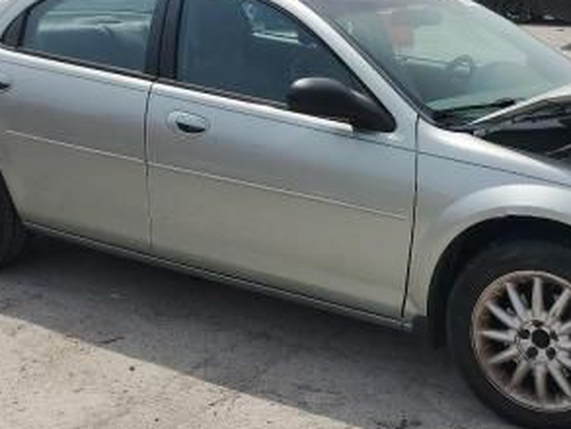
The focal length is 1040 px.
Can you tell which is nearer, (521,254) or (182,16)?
(521,254)

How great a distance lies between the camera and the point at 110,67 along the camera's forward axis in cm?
466

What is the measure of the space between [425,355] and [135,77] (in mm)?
1719

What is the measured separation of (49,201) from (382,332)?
1634mm

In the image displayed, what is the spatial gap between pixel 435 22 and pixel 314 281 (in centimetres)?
134

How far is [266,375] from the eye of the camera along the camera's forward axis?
13.8 ft

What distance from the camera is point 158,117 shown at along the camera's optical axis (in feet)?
14.4

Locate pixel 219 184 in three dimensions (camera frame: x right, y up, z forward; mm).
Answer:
(-263, 122, 4240)

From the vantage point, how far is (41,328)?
4707mm

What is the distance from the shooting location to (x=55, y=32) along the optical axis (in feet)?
16.2

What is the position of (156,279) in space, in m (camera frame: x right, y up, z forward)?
(-0.63, -0.32, 5.28)

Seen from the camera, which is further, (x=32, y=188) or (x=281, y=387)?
(x=32, y=188)

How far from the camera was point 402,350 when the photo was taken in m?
4.43

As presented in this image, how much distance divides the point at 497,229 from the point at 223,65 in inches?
54.5

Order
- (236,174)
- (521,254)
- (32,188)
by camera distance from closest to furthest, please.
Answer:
(521,254)
(236,174)
(32,188)

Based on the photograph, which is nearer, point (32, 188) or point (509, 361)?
point (509, 361)

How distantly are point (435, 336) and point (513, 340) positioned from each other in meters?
0.37

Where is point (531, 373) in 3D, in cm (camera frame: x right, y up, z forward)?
(87, -56, 363)

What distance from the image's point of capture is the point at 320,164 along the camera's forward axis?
396cm

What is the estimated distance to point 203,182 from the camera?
4.29 metres

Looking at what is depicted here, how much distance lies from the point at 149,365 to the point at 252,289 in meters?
0.52

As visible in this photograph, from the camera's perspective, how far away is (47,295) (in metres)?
5.09

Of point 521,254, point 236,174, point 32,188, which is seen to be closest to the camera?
point 521,254
